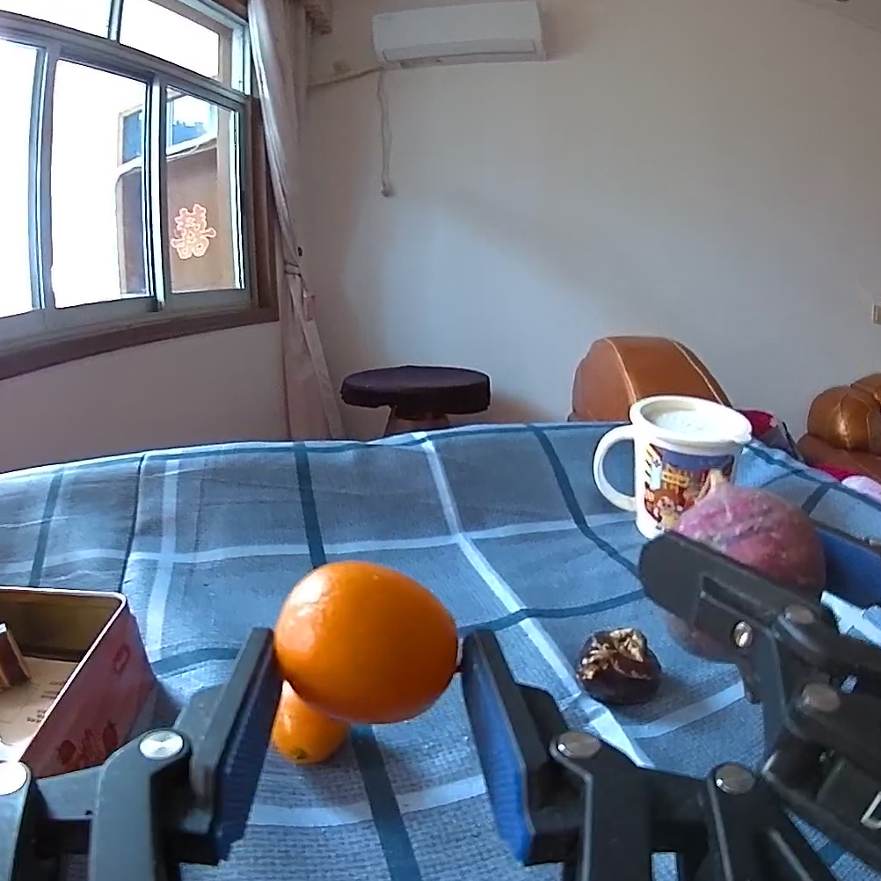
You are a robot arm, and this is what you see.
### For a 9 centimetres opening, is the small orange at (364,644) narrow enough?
yes

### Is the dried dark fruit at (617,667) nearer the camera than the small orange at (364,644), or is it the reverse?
the small orange

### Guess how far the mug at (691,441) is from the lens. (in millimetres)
roughly 320 millimetres

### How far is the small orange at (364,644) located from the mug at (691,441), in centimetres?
roughly 32 centimetres

